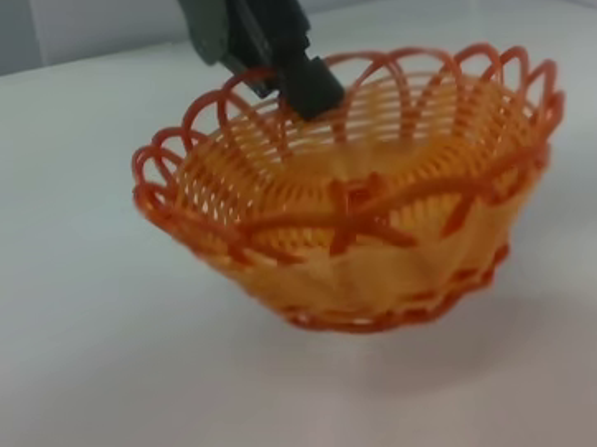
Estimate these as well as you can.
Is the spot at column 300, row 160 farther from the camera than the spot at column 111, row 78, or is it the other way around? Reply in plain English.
The more distant is the spot at column 111, row 78.
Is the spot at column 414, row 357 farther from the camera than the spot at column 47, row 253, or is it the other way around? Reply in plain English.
The more distant is the spot at column 47, row 253.
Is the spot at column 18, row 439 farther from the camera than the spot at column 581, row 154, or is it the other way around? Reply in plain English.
The more distant is the spot at column 581, row 154.
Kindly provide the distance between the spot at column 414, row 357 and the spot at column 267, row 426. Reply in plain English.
It comes to 6.2 cm.
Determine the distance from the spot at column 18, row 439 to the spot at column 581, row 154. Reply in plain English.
I'd say 31.4 cm.
